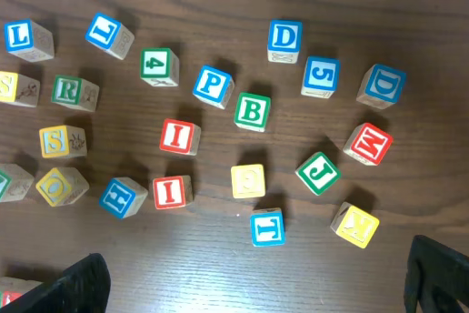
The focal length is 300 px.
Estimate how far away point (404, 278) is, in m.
0.293
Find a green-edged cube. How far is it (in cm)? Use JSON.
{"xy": [317, 172], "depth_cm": 27.3}
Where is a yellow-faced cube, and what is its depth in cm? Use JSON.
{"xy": [248, 186], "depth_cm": 27.9}
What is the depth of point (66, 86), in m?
0.296
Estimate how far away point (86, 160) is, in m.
0.324
